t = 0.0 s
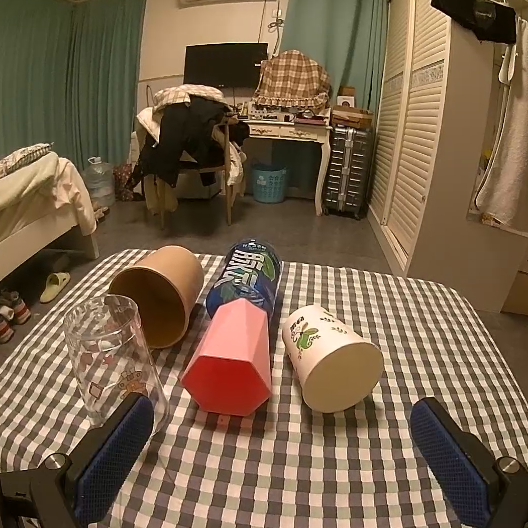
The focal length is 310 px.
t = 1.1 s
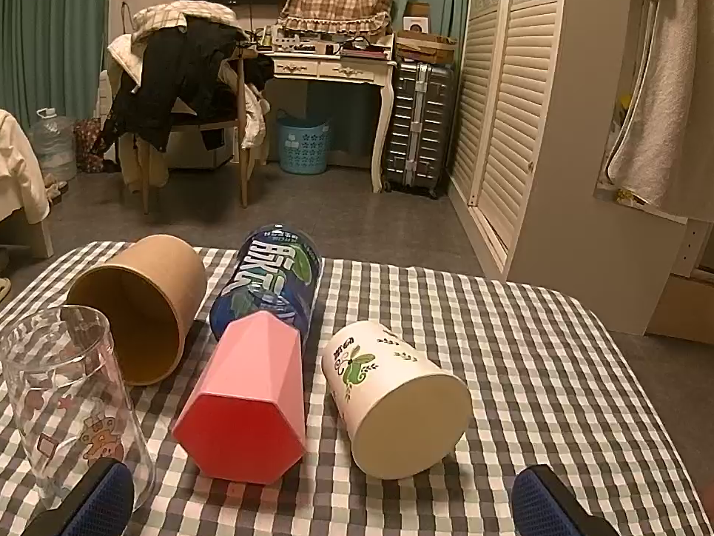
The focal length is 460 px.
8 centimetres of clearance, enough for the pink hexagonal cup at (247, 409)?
Yes
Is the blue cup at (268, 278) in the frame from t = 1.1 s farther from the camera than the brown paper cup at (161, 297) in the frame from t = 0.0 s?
No
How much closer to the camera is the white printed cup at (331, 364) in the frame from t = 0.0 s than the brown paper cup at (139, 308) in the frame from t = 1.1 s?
12.3 centimetres
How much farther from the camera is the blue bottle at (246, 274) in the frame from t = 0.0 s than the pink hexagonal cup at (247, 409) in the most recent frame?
8.8 centimetres
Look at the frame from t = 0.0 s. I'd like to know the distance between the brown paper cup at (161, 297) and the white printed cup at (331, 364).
22.4 centimetres
